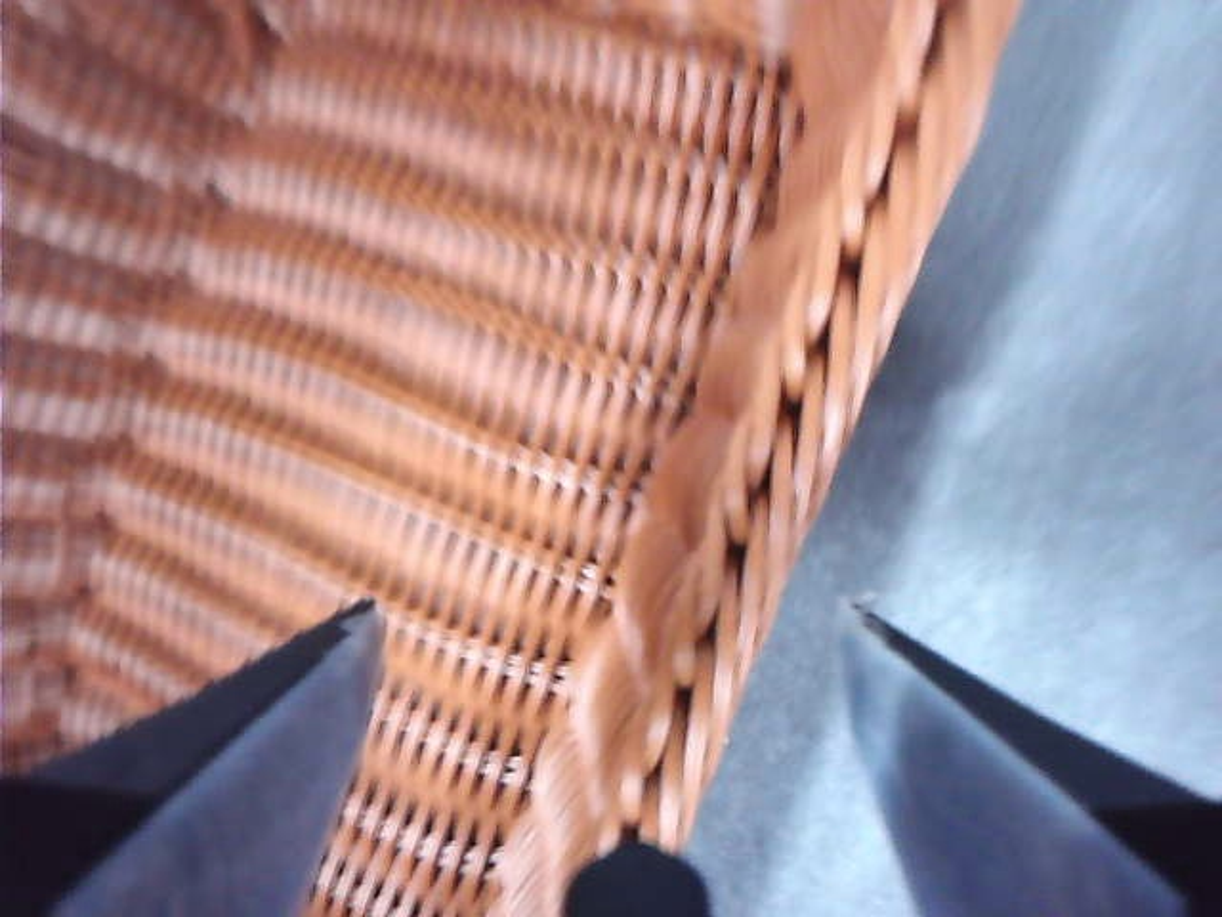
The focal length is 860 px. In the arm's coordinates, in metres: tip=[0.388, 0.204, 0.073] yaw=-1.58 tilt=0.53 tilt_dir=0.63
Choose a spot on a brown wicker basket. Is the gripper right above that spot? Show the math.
Brown wicker basket: pixel (482, 314)
Spot straight below the gripper: (632, 619)
Gap right in the image ≈ -0.051 m
Gap up in the image ≈ 0.061 m
Image right, in the arm's axes = (cos(yaw), sin(yaw)) = (cos(-1.58), sin(-1.58)) = (-0.009, -1.000)
Image up, in the arm's axes = (-sin(yaw), cos(yaw)) = (1.000, -0.009)
Move = gap right · image right + gap up · image up = -0.051 · (-0.009, -1.000) + 0.061 · (1.000, -0.009) = (0.061, 0.050) m
New position = tip + move = (0.388, 0.204) + (0.061, 0.050) = (0.449, 0.254) m
Length of the move = √(0.061² + 0.050²) = 0.079 m
Lined up (within 0.02 m)? 0.079 ≥ 0.02, so no
